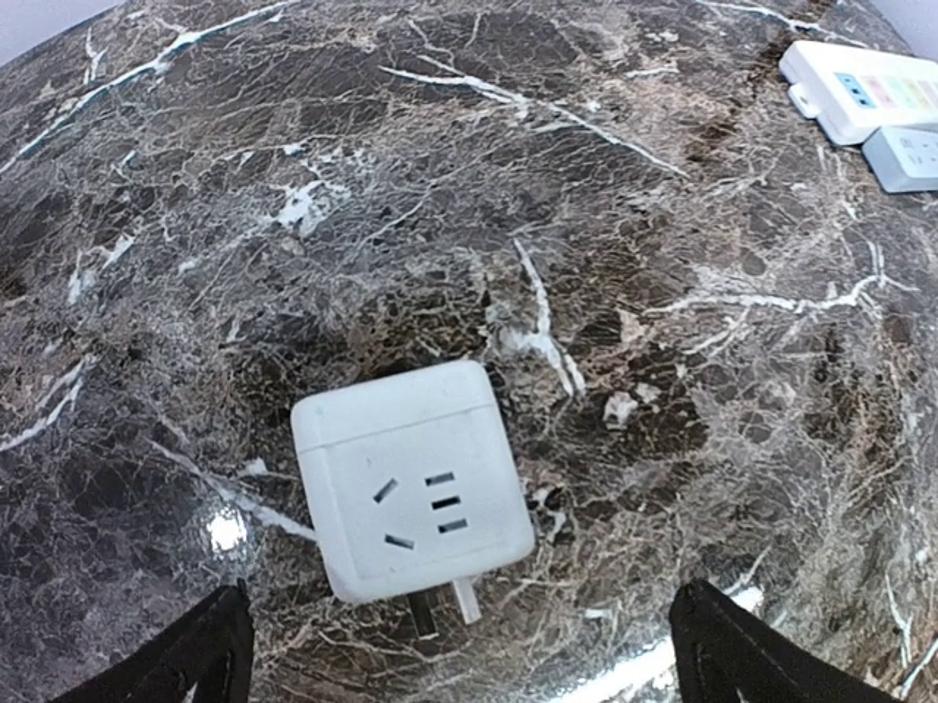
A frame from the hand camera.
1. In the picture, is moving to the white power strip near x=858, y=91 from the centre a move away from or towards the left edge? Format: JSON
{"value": "away from"}
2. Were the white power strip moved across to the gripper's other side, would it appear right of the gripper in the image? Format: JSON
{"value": "no"}
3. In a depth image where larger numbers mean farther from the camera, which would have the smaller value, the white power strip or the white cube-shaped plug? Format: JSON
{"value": "the white cube-shaped plug"}
